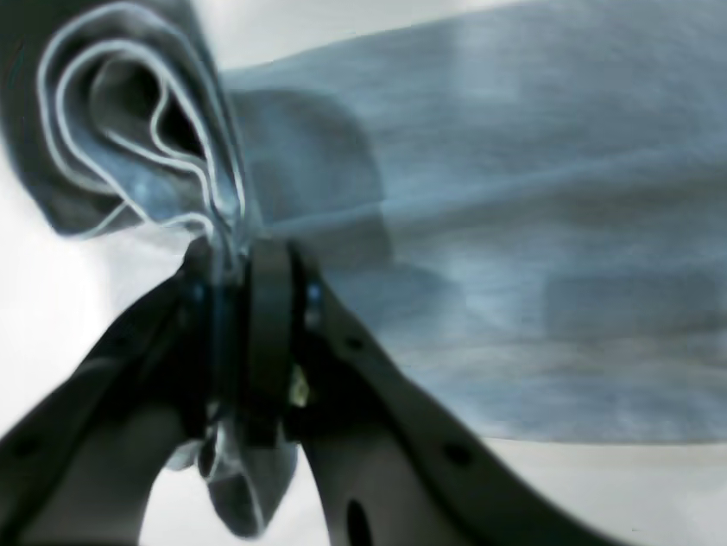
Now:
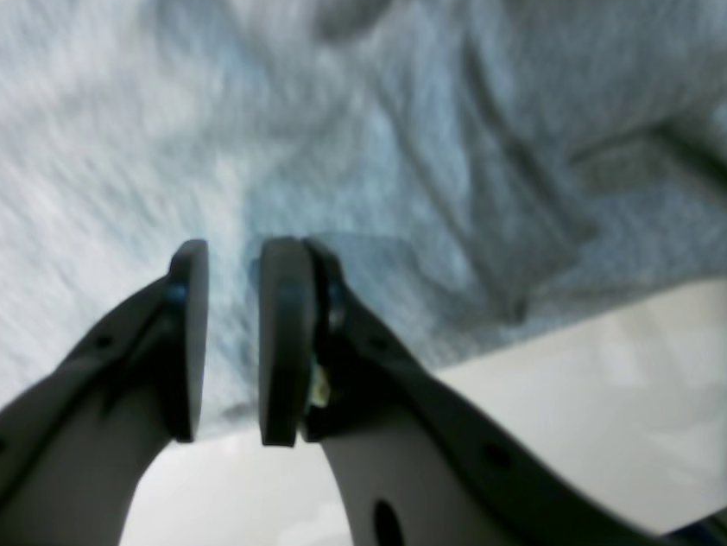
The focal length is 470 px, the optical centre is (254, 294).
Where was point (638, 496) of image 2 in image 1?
out of view
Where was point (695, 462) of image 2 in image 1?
out of view
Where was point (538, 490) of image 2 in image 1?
on the gripper
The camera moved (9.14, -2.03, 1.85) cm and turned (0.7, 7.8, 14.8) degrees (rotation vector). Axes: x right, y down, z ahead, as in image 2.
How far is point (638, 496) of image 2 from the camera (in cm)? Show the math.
In image 1: out of view, so can't triangulate
Estimated depth ≈ 19.3 cm
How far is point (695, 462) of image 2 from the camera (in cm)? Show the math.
In image 1: out of view, so can't triangulate
Estimated depth ≈ 18.6 cm
